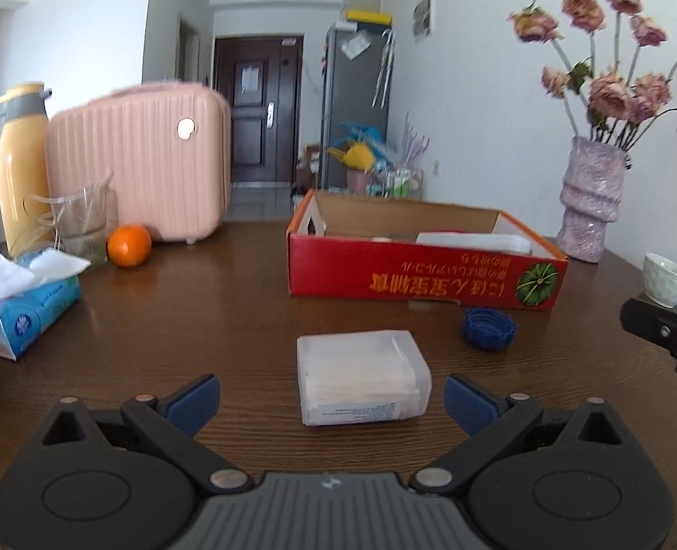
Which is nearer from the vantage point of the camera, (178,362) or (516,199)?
(178,362)

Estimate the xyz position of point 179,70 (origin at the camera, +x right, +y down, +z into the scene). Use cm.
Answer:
(-165.7, -218.2, 297.7)

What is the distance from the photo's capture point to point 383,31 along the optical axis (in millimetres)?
2525

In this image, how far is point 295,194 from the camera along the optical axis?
403.9 cm

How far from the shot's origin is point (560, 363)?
0.934 ft

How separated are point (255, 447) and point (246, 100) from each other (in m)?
4.77

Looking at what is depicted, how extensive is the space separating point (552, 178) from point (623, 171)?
0.48 meters

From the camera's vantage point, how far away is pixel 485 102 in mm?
1297

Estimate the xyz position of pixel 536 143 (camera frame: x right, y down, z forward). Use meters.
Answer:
(0.671, -0.452, 0.998)

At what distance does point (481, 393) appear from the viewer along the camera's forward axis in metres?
0.11

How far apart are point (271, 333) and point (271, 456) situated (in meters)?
0.13

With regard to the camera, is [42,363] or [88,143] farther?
[88,143]

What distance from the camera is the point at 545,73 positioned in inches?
20.22

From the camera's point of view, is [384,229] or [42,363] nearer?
[42,363]

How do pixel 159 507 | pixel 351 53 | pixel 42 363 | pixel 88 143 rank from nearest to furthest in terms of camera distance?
pixel 159 507 → pixel 42 363 → pixel 88 143 → pixel 351 53

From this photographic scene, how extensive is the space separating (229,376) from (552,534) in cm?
25.1

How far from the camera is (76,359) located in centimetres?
24.3

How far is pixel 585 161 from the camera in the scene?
516 mm

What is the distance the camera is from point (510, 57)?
3.456 ft

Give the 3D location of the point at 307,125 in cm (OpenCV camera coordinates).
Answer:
(-40.9, -200.5, 438.3)

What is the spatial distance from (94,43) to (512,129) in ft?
9.57

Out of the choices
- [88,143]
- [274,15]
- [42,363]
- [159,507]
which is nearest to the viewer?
[159,507]

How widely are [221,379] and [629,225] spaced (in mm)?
898
